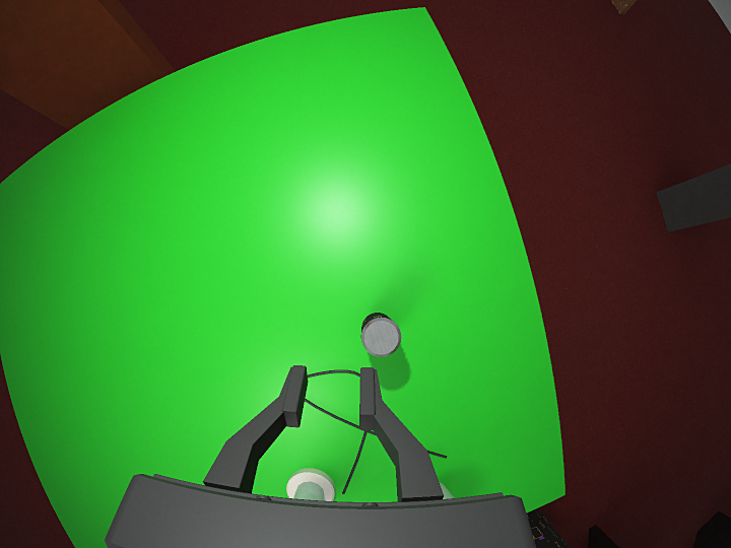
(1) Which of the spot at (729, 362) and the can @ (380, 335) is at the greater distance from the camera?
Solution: the spot at (729, 362)
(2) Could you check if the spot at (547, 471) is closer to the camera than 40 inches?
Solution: yes
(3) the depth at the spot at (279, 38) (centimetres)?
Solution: roughly 61.0 centimetres
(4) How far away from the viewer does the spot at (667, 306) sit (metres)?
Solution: roughly 1.248 metres
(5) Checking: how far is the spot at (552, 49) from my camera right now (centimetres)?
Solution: roughly 132.7 centimetres
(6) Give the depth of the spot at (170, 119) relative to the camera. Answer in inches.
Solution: roughly 23.5 inches
